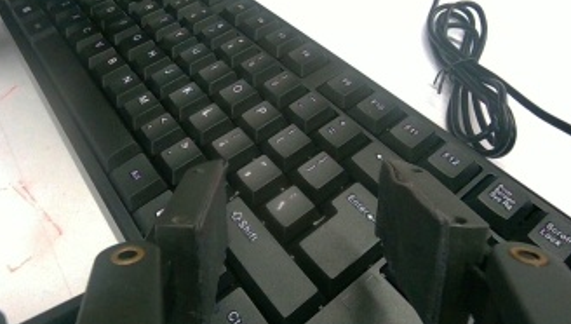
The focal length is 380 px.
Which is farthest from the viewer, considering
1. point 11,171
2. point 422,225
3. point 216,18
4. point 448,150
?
point 216,18

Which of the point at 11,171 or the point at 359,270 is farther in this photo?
the point at 11,171

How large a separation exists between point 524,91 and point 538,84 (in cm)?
1.0

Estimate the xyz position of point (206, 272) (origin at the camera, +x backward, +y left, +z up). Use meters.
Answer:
(-0.076, 0.016, -0.022)

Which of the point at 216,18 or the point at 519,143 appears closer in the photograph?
the point at 519,143

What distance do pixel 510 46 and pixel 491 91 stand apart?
74mm

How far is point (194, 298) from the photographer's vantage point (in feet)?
0.239

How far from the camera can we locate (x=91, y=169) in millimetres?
157

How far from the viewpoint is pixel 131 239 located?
0.438 ft

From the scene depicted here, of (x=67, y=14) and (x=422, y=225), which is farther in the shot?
(x=67, y=14)

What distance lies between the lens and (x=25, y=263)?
146 mm

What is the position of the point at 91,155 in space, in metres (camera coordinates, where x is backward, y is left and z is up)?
(-0.161, 0.085, 0.003)

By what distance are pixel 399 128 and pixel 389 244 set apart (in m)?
0.073

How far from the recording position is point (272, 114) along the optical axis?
0.536ft

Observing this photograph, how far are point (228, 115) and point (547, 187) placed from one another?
141 millimetres

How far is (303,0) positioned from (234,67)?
0.329 feet

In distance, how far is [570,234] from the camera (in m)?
0.126

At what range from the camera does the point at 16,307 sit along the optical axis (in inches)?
5.34

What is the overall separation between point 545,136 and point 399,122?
0.254 ft

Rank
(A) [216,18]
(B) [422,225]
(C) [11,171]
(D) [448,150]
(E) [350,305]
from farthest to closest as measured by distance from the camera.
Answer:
(A) [216,18] > (C) [11,171] > (D) [448,150] > (E) [350,305] > (B) [422,225]

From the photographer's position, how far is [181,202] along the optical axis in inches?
3.09

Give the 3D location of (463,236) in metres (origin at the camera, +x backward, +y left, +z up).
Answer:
(-0.070, -0.032, -0.014)

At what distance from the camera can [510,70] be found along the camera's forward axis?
8.41 inches
